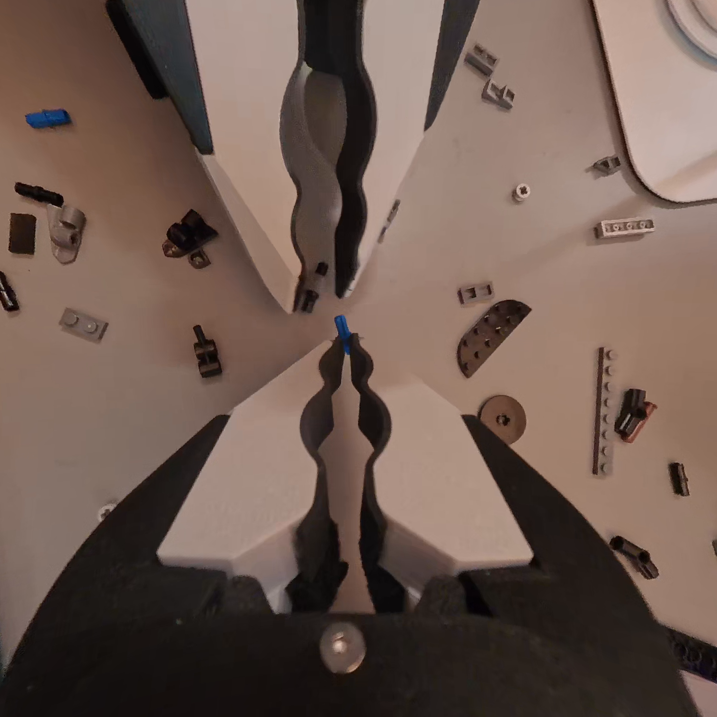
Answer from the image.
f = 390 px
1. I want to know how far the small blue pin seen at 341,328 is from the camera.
Roughly 148 millimeters from the viewpoint.
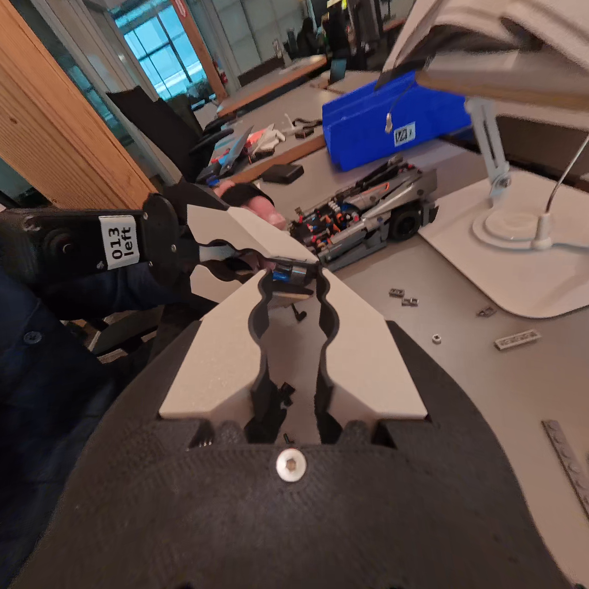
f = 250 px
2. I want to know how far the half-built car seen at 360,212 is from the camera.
Roughly 342 millimeters from the viewpoint.
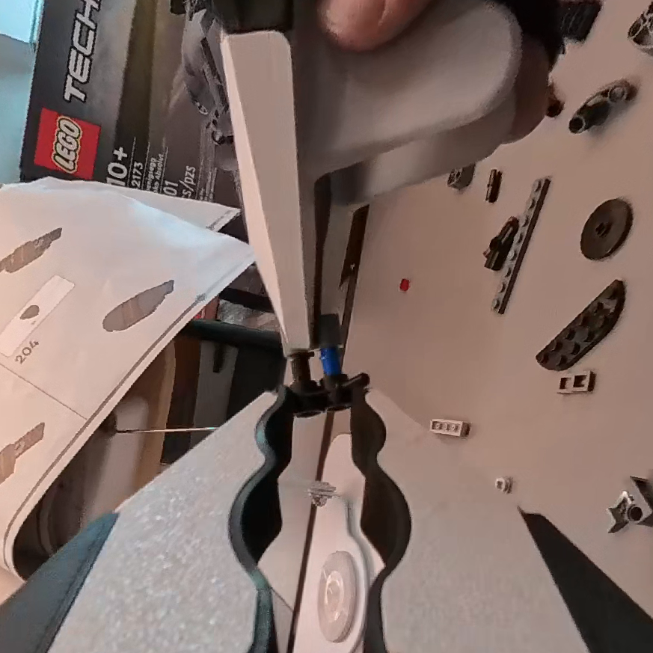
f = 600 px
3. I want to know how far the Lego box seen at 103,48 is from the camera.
Roughly 485 millimeters from the viewpoint.
